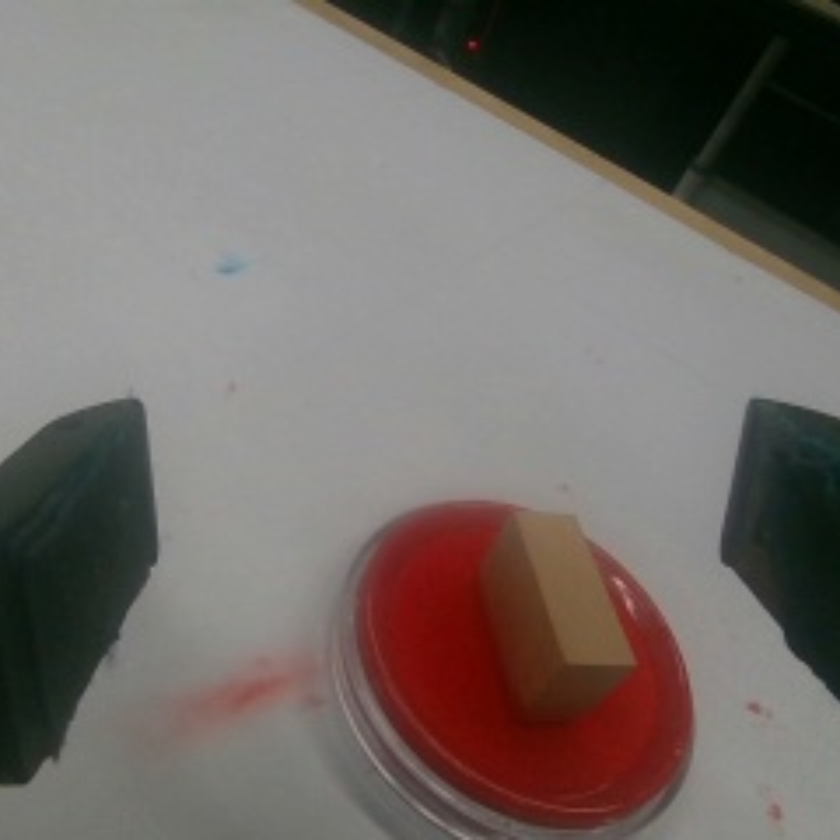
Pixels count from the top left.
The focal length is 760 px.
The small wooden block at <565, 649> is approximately 0.024 m in width.
